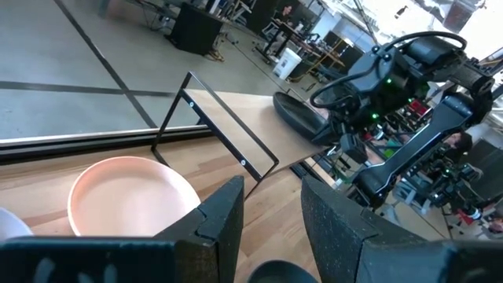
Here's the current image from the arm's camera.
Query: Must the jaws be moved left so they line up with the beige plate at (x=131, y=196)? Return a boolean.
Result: true
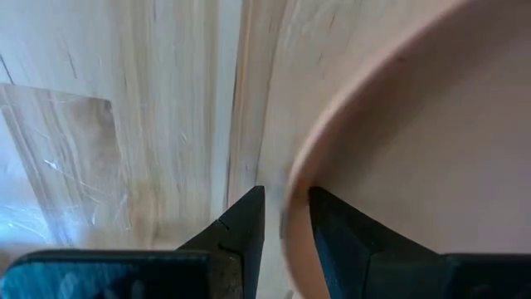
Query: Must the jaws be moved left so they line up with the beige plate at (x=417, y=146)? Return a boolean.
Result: false
